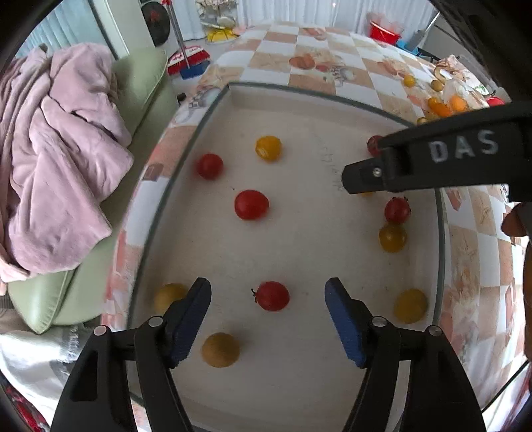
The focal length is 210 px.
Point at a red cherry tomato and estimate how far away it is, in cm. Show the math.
Position in the image: (272, 296)
Edges: (258, 304), (285, 287)
Apparent size = √((285 - 258)² + (304 - 287)²) = 32 px
Real size ≈ 2.0 cm
Depth = focal length · real size / apparent size = 210 · 2.0 / 32 = 13.1 cm
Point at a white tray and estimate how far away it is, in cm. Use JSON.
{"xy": [292, 378], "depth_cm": 11.8}
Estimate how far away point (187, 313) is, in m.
0.079
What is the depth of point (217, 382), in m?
0.117
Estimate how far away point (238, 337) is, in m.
0.128
